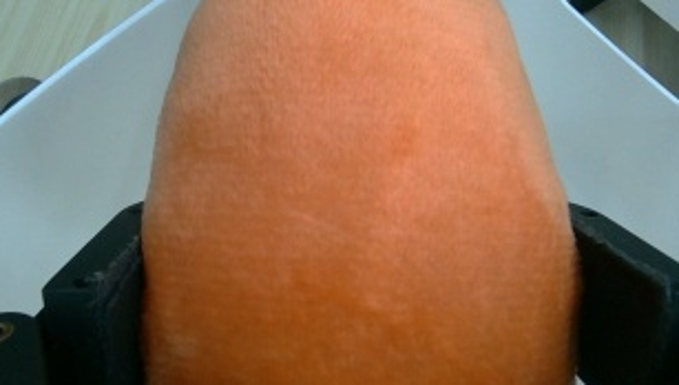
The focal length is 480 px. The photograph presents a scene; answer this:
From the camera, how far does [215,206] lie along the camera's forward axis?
6.6cm

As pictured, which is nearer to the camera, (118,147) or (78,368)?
(78,368)

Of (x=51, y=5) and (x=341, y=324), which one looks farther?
(x=51, y=5)

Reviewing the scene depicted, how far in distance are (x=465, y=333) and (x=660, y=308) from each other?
0.027 metres

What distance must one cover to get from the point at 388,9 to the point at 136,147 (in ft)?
0.454

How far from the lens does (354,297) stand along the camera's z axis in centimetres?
6.2

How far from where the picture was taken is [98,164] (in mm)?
169

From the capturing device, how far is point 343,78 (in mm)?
67

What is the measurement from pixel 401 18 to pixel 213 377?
0.057 metres

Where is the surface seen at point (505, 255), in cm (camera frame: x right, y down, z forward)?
(2.3, 0.9, 6.8)

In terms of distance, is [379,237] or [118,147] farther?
[118,147]

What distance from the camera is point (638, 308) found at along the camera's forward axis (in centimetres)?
7.1

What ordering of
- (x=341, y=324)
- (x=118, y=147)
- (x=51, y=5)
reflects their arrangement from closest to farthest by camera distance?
(x=341, y=324) → (x=118, y=147) → (x=51, y=5)

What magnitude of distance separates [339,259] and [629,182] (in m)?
0.229

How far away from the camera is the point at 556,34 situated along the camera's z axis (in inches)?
9.46

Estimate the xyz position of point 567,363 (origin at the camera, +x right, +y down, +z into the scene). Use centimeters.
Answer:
(3.5, 2.6, 7.5)

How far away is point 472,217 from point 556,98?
0.220 m

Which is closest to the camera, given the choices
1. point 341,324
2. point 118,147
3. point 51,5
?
point 341,324

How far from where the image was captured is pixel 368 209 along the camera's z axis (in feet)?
0.208

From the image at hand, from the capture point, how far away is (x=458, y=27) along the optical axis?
73mm

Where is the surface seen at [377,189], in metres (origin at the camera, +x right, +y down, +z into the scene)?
(0.005, 0.000, 0.064)

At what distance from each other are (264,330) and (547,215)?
4.5 centimetres

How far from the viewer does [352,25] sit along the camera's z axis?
6.8cm
